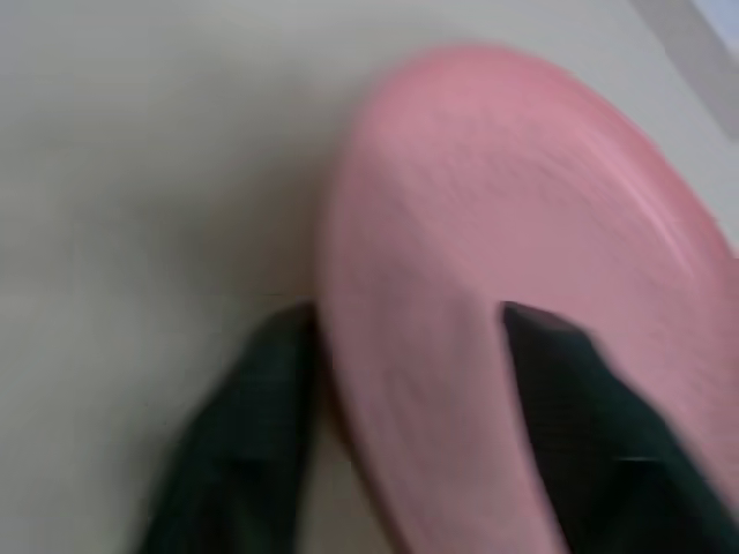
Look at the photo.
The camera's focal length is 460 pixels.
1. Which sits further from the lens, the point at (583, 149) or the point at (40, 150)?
The point at (583, 149)
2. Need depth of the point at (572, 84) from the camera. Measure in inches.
7.5 inches
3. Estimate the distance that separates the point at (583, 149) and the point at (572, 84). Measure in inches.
1.1 inches
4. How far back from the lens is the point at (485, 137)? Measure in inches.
6.2 inches
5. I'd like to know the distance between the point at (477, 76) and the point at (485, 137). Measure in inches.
1.0 inches
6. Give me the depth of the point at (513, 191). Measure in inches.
6.3 inches
